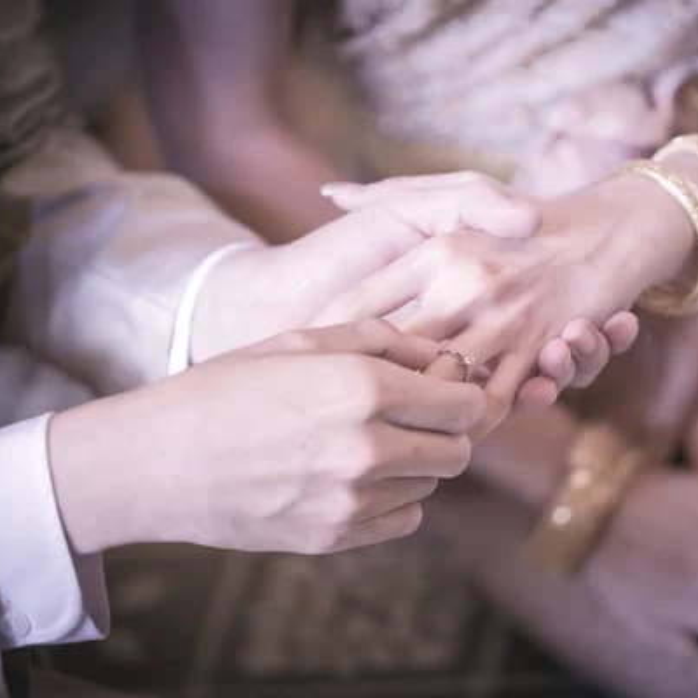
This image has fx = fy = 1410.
The white shirt cuff at pixel (34, 545) has a depth from the camera of 18.4 in.
